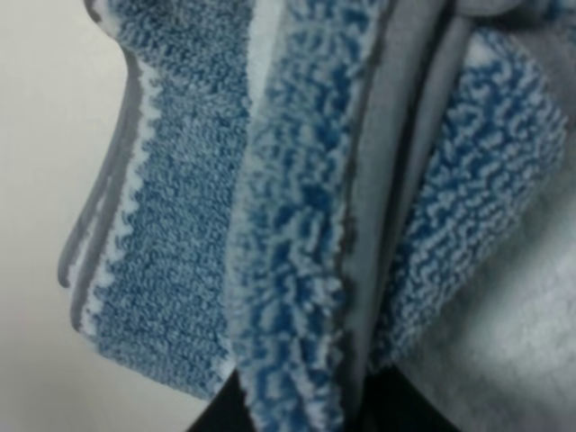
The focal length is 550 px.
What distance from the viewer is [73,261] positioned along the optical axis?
0.629ft

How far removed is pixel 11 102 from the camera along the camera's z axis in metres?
0.194

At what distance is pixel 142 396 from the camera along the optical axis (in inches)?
8.07

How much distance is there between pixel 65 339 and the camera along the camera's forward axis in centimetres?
20.5

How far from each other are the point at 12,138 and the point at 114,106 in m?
0.040

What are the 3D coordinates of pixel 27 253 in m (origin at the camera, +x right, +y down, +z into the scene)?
(-0.095, 0.013, 0.201)

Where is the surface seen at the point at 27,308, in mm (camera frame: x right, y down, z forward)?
(-97, 34, 204)

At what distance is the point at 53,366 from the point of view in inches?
8.14

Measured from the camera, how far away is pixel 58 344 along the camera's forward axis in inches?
8.09

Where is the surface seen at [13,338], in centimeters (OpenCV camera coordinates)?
(-10.3, 4.5, 20.6)

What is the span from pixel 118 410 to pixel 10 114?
115 mm

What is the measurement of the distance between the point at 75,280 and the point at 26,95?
0.220 feet

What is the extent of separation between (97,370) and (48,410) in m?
0.026

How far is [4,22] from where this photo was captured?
19.1 cm

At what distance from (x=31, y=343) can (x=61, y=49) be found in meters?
0.107

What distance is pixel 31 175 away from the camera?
0.647ft

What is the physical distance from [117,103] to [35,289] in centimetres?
7.5

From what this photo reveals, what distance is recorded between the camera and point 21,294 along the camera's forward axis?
20.4cm
